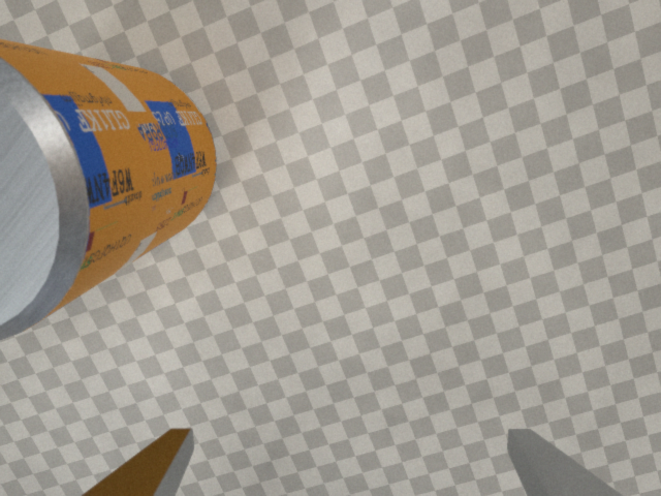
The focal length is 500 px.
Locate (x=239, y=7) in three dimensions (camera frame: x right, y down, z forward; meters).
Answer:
(-0.036, -0.095, 0.197)

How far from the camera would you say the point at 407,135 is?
0.674ft

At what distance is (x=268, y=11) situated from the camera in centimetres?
19.7

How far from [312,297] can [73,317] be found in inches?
4.55

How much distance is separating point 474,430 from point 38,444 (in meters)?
0.223

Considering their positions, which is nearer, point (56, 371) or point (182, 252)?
point (182, 252)

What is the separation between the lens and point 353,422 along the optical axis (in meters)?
0.242

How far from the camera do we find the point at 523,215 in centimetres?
21.1

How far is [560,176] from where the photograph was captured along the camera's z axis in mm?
206

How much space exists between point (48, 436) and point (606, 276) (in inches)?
11.11

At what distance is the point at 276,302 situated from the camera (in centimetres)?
22.9

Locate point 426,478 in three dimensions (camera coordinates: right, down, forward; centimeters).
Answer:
(4.8, 11.6, 24.8)

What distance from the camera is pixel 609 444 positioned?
0.237m

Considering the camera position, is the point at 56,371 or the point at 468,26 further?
the point at 56,371

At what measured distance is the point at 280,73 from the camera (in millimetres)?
202

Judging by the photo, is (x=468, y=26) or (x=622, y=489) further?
(x=622, y=489)

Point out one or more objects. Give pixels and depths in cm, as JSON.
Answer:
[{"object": "can", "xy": [89, 174], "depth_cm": 11.3}]

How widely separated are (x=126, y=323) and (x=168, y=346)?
0.023 m
